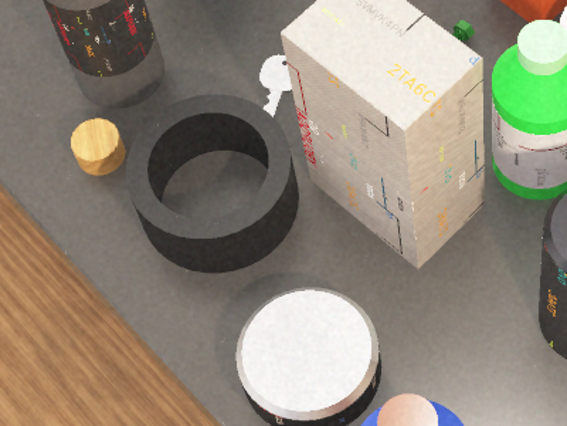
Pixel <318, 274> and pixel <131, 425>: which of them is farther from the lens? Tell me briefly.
In this photo, of pixel <318, 274> and pixel <131, 425>, the more distant one is pixel <131, 425>.
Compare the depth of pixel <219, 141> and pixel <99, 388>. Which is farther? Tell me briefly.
Depth comparison of pixel <219, 141> and pixel <99, 388>: the farther is pixel <99, 388>.
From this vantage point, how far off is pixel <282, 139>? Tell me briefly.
The camera is separated from pixel <282, 139> by 101 centimeters.
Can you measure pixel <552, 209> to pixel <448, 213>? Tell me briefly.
The vector from pixel <552, 209> to pixel <448, 213> has a length of 11 centimeters.
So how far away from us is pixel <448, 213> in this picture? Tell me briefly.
The camera sees pixel <448, 213> at a depth of 99 centimeters.
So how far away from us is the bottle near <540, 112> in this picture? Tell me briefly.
The distance between the lens and the bottle near <540, 112> is 94 centimeters.
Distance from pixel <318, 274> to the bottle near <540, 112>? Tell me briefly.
The straight-line distance between the bottle near <540, 112> and pixel <318, 274> is 18 centimeters.
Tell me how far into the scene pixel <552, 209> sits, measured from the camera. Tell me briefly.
Pixel <552, 209> appears at a camera distance of 89 centimeters.
